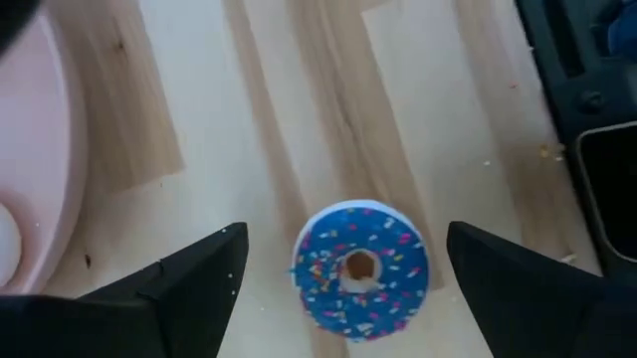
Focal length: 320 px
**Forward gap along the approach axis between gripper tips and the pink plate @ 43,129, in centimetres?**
3.1 centimetres

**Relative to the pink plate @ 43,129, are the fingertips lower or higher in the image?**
lower

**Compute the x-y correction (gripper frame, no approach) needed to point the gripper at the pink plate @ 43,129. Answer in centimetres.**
left by 12.2 centimetres; up by 3.1 centimetres

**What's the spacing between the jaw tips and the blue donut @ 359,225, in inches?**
0.2 inches

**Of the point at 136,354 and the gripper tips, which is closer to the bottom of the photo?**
the point at 136,354

